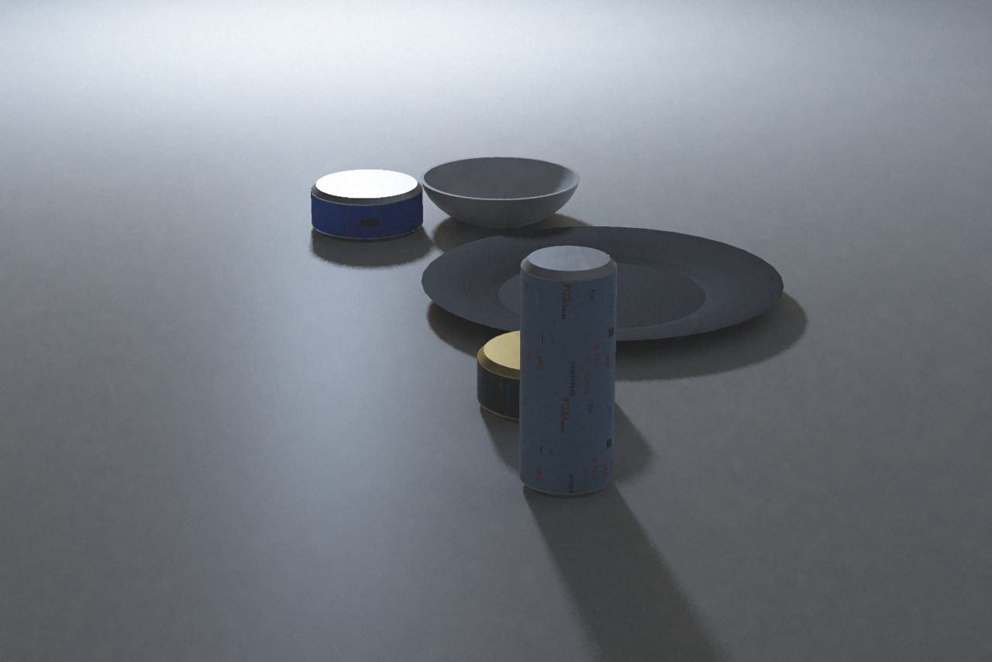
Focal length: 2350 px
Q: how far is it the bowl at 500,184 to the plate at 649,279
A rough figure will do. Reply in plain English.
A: It comes to 0.2m.
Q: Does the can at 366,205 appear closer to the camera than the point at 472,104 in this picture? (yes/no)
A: yes
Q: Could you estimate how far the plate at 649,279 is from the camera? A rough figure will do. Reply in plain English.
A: Maybe 1.7m.
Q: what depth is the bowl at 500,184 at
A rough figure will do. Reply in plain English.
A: 1.9m or so.
